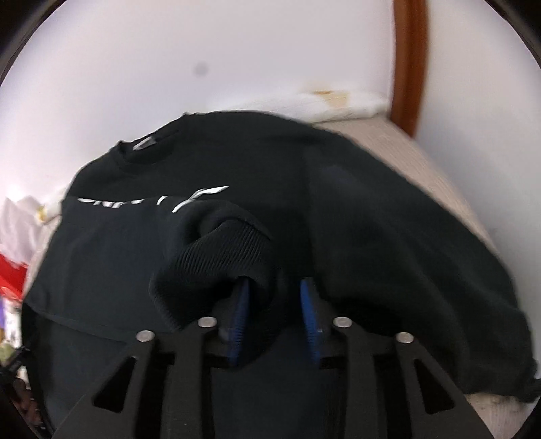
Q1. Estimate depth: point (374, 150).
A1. 26.0 cm

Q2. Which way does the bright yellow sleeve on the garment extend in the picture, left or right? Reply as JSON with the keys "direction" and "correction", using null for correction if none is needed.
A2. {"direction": "right", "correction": "The sleeve is black, not bright yellow."}

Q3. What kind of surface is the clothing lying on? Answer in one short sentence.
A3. It is lying on a pale, off-white surface.

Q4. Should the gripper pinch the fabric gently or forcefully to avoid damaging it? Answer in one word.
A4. Gently

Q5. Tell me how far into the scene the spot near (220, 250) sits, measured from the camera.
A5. 10.2 cm

